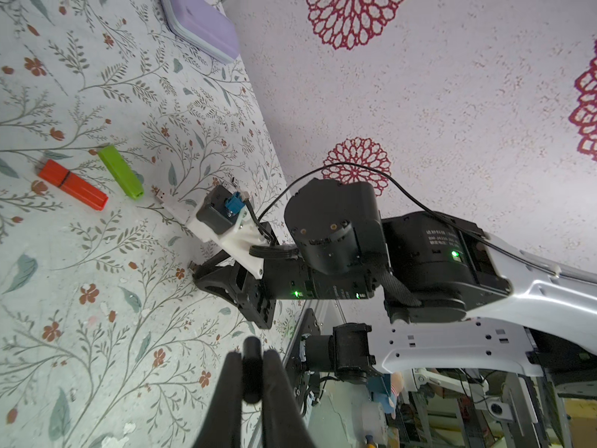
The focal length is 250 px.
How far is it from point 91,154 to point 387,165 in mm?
639

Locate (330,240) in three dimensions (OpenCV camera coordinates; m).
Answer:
(0.021, 0.011, 0.192)

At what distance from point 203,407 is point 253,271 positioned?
0.558ft

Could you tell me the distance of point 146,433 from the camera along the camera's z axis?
0.21m

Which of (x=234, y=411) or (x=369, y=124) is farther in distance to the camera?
(x=369, y=124)

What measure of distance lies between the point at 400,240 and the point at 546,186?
591mm

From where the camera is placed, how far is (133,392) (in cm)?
21.1

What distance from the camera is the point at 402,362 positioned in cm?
44.5

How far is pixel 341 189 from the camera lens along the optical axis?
0.692 ft

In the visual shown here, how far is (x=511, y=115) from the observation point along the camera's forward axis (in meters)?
0.60

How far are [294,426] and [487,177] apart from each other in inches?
29.12

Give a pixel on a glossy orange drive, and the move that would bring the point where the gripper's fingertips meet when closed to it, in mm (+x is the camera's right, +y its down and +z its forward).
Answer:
(72, 185), offset (-183, -82, 98)

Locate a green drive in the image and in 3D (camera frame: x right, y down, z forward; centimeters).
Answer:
[121, 176], at (-18.7, -4.7, 23.8)

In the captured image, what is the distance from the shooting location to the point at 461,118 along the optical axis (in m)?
0.62

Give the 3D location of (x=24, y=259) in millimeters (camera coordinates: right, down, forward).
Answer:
(-204, 25, 156)

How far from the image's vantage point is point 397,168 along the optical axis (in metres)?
0.68

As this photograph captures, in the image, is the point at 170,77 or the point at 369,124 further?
the point at 369,124

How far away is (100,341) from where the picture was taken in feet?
0.64

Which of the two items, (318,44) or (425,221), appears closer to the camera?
(425,221)
